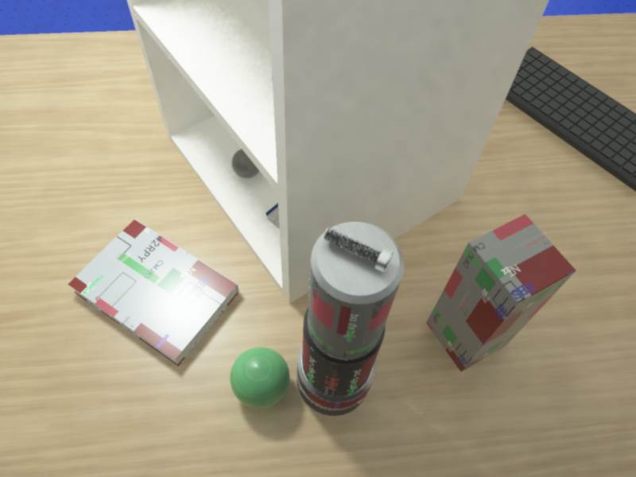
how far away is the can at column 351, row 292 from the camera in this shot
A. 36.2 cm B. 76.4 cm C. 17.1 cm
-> A.
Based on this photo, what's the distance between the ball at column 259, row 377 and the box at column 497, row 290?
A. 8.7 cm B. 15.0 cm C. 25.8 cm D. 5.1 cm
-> C.
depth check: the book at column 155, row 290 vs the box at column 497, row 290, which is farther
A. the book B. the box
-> A.
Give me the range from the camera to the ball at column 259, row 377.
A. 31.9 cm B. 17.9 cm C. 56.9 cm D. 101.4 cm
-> C.
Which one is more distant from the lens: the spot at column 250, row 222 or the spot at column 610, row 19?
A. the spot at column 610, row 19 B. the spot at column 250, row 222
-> A.
